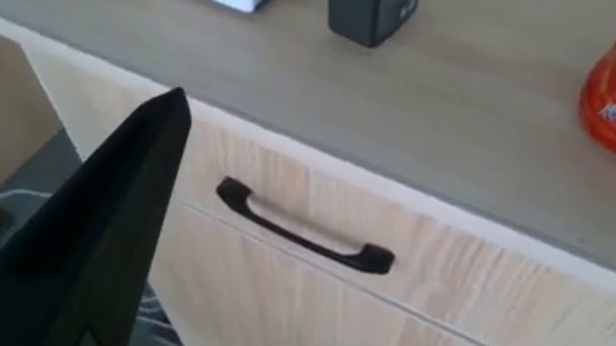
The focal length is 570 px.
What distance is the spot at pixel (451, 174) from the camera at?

320 mm

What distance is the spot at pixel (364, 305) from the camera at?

488 mm

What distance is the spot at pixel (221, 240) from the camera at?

545 mm

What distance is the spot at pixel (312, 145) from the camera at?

336 mm

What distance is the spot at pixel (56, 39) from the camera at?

397 mm

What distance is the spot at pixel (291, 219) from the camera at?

423 mm

